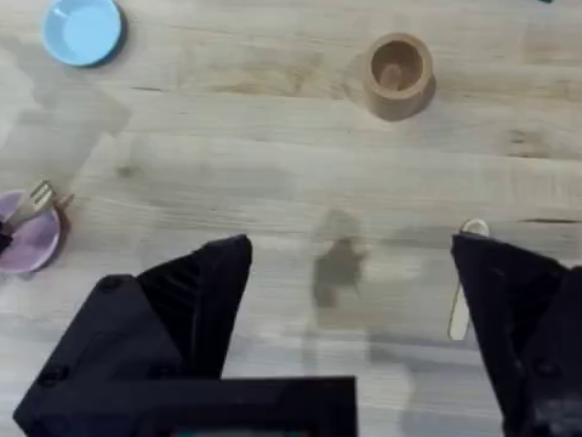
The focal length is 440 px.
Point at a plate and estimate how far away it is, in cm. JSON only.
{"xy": [83, 22], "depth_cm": 44.3}
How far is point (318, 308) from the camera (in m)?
0.408
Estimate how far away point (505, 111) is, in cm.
42.0
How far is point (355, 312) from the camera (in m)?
0.406
